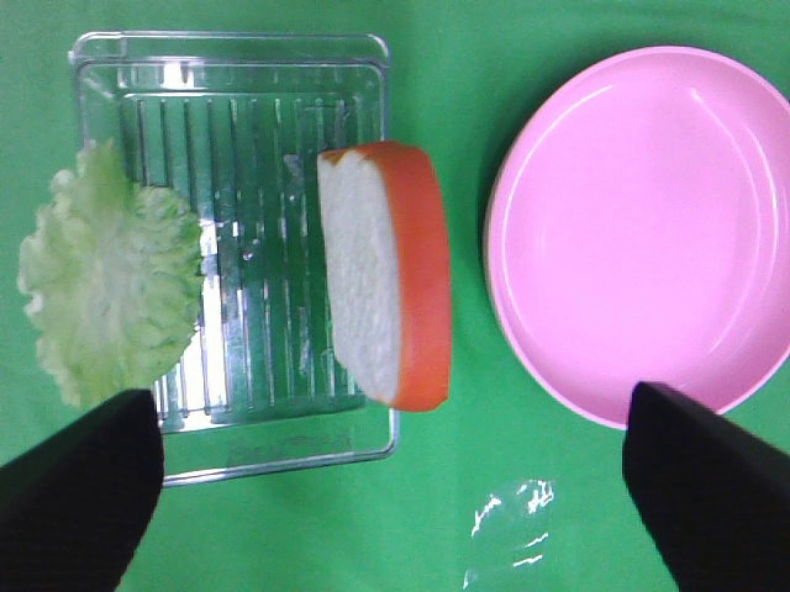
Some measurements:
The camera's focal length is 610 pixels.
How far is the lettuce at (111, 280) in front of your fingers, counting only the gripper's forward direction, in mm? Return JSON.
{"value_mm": 155}

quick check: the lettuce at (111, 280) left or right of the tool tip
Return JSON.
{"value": "left"}

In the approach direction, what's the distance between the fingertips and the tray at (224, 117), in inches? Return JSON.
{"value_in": 8.5}

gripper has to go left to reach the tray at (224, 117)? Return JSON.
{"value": true}

